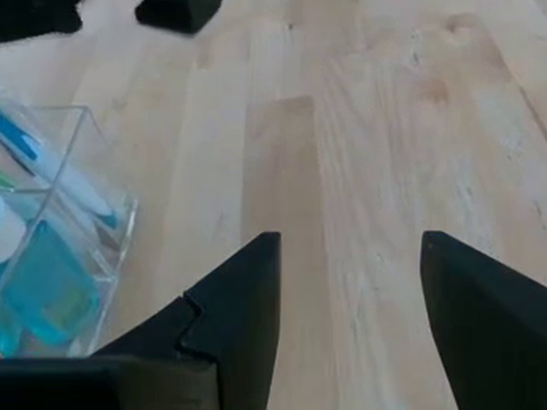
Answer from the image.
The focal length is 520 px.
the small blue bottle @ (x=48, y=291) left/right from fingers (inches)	left: 4.9
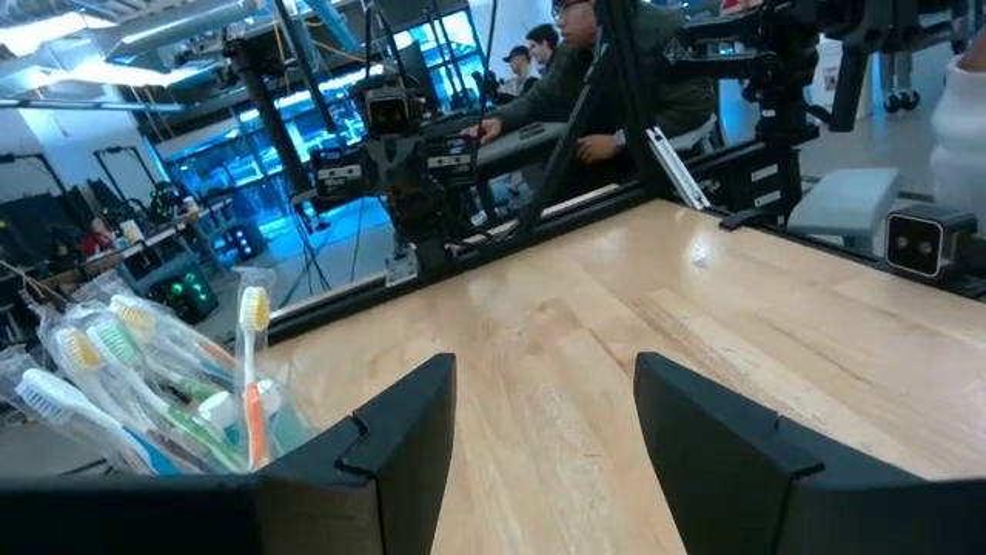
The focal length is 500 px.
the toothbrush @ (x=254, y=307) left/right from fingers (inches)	left: 6.5
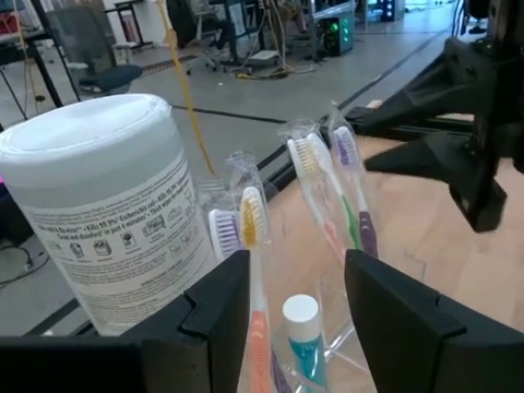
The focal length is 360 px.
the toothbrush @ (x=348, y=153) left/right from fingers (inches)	right: 2.1
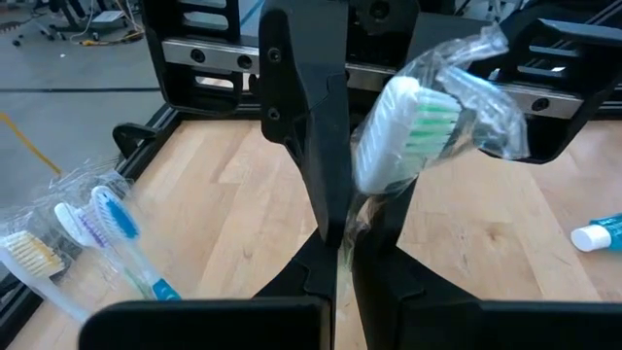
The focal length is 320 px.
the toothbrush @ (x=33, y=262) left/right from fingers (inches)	left: 6.2
